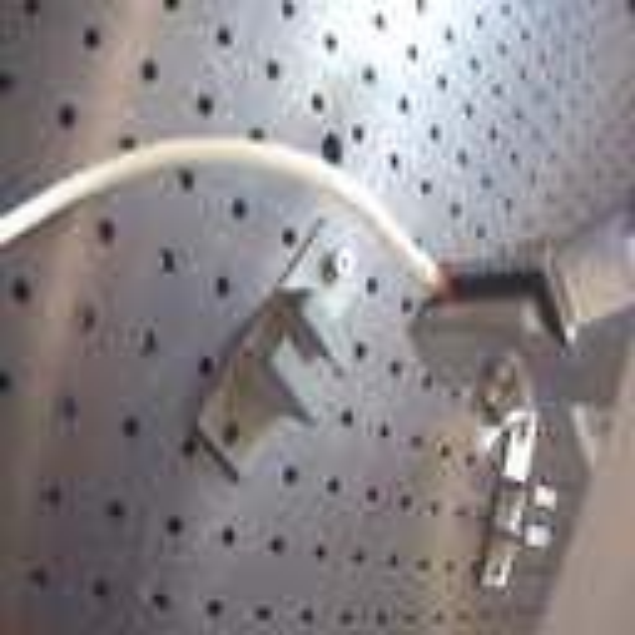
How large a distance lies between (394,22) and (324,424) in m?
0.158

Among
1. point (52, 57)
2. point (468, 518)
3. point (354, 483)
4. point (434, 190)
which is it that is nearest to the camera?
point (52, 57)

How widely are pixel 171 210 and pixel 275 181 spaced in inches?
1.86

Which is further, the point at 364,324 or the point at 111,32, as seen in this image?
the point at 364,324

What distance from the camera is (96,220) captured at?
0.173 metres

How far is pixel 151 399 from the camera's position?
18.7 cm

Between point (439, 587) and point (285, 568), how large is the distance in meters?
0.113

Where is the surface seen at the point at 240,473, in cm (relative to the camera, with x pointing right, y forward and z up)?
(-3.3, 20.7, -4.7)

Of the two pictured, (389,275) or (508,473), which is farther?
(508,473)

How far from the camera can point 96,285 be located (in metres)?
0.174

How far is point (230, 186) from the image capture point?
0.669 ft

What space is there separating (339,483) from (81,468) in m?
0.120

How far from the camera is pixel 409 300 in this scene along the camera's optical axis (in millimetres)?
272

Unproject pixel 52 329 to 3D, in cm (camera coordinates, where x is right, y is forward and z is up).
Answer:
(-9.4, 16.5, -0.2)

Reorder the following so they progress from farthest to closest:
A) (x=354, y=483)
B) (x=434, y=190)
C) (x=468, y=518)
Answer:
(x=468, y=518), (x=434, y=190), (x=354, y=483)

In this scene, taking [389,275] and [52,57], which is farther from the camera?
[389,275]

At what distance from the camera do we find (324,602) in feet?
0.784

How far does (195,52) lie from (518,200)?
222 mm

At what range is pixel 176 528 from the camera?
19.8 centimetres

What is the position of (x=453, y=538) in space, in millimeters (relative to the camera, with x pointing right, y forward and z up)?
(78, 294, -97)

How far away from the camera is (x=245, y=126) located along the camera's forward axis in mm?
207

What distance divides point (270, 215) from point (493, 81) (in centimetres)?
17.7

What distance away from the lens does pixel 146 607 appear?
0.187 metres
